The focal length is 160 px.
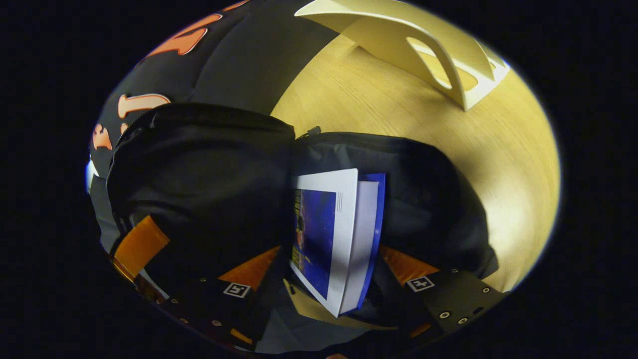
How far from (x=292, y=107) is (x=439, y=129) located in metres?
0.400

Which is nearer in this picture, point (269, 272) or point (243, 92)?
point (269, 272)

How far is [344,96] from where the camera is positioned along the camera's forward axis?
25.0cm

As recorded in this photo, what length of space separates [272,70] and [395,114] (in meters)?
0.435

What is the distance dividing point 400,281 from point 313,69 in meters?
0.518

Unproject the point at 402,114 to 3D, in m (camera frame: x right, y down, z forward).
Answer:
(0.104, -0.099, 0.166)

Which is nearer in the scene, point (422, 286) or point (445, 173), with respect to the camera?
point (422, 286)

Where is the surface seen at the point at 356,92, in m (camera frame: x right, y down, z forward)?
(0.061, -0.177, 0.227)

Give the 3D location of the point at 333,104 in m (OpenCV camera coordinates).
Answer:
(0.025, -0.173, 0.273)

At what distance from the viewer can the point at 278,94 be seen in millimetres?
481

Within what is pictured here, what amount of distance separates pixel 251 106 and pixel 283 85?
0.473 ft

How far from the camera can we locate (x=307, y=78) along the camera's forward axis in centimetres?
36.5

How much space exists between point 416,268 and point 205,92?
0.621 metres

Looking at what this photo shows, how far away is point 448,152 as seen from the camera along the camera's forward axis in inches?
4.86

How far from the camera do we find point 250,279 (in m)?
0.078

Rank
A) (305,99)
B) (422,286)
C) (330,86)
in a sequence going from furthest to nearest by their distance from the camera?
(305,99), (330,86), (422,286)

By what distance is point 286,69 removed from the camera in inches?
15.10

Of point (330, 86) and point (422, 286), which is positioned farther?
point (330, 86)

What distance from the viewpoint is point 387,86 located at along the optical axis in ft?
0.583

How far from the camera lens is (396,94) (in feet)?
0.553

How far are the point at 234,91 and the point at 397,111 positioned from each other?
19.30 inches

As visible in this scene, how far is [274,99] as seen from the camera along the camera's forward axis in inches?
19.62

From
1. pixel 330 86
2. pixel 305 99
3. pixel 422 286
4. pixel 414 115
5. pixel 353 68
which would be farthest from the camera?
pixel 305 99
